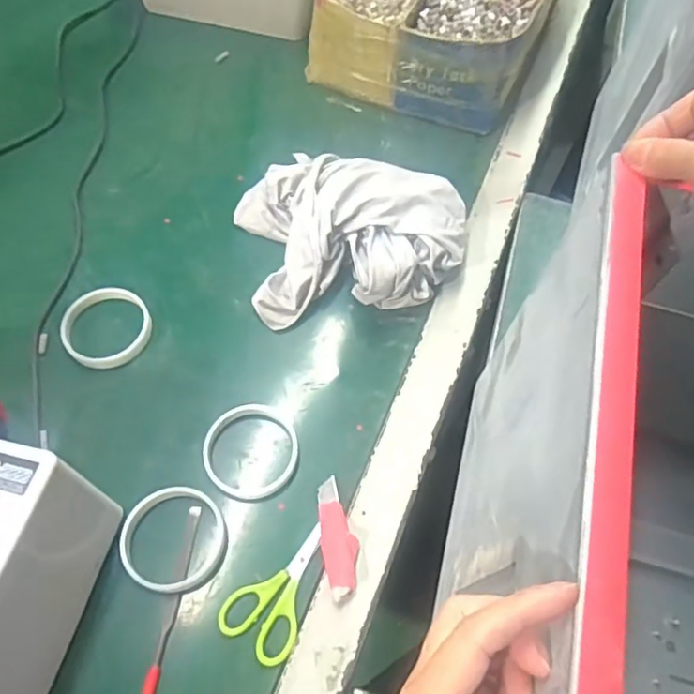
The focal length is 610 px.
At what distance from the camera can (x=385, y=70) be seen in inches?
28.69

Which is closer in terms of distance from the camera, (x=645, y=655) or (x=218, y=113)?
(x=645, y=655)

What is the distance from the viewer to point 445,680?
21.2 cm

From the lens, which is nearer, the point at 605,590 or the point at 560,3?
the point at 605,590

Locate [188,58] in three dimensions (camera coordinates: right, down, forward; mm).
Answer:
(-215, -391, 820)

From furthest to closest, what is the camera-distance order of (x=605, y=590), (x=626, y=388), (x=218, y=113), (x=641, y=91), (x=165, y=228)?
(x=218, y=113), (x=165, y=228), (x=641, y=91), (x=626, y=388), (x=605, y=590)

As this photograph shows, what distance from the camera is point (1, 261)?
0.670 metres

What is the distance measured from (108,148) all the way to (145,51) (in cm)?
18.9

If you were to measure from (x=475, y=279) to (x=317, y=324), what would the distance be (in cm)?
17.7

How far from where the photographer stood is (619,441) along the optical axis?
24.9 cm

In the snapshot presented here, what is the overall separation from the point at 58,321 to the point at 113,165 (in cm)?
21.8

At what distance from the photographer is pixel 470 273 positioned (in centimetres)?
65.4

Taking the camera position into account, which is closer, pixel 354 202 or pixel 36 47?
pixel 354 202

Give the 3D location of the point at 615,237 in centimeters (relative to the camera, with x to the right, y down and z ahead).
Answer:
(13.5, -5.5, 30.1)

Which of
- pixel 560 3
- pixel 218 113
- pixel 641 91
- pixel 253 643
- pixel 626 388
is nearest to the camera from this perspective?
pixel 626 388

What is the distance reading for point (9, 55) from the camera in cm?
80.7

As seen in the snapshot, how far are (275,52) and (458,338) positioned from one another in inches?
19.26

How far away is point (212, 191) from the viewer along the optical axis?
27.68 inches

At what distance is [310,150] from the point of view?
0.749m

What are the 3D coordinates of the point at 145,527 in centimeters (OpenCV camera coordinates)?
(-17.1, 15.4, 52.4)

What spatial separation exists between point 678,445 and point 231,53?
728 millimetres

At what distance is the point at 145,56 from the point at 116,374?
0.480 m

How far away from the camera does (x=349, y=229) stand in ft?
2.007
